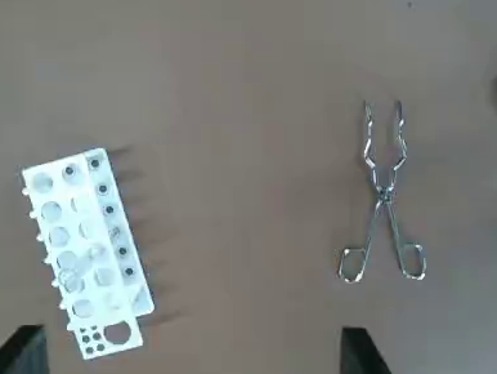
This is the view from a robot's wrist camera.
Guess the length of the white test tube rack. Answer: It's 22.4 cm long.
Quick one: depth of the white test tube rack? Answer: Looks like 54.2 cm.
